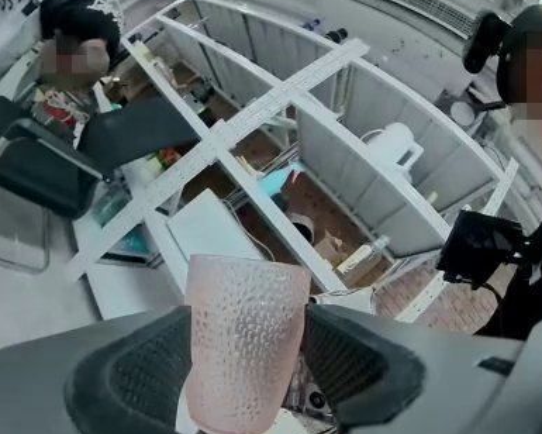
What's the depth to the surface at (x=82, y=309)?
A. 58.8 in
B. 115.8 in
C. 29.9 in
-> C
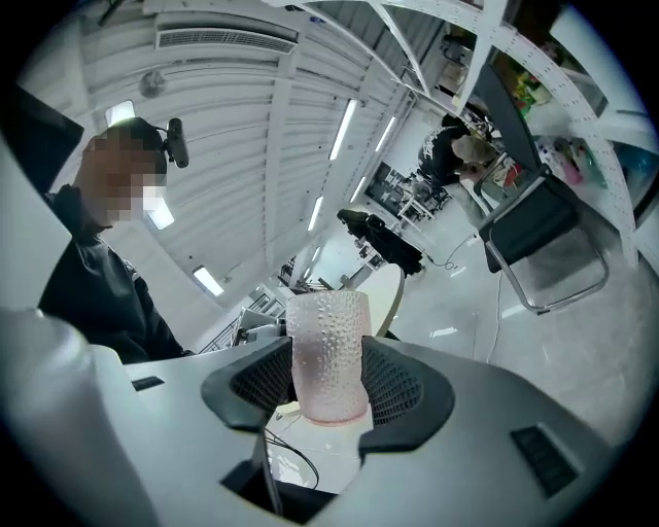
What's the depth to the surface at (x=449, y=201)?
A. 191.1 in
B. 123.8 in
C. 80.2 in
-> B
